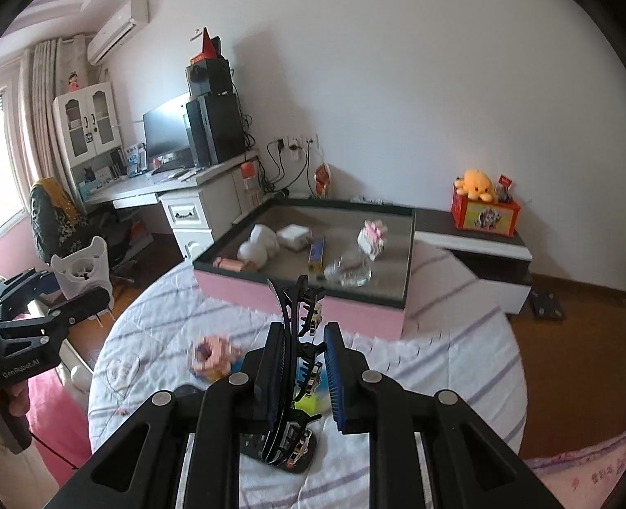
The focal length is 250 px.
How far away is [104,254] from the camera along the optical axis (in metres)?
0.151

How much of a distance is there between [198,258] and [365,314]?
0.770 feet

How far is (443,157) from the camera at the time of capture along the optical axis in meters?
1.073

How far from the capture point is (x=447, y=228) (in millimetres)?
1047

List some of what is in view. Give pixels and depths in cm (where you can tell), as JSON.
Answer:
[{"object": "pink box", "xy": [371, 318], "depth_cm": 24.7}, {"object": "black hair clip", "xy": [293, 356]}]

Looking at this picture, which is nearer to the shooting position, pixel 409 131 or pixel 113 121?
pixel 409 131

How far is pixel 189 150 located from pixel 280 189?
65.9 cm

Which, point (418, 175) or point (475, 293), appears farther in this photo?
point (418, 175)

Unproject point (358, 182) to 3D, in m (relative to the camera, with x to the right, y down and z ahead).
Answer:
(0.242, -0.385, 1.303)

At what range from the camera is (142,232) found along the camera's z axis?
204.0cm

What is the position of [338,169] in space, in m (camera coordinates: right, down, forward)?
(0.138, -0.455, 1.297)

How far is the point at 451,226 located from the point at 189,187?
1212 millimetres

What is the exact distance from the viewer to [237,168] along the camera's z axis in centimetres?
122.0

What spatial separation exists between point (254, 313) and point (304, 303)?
0.190 meters

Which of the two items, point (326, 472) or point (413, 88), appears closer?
point (326, 472)

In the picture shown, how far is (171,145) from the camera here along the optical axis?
134.0 cm

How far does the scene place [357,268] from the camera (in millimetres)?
318

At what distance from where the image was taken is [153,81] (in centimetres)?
127.7
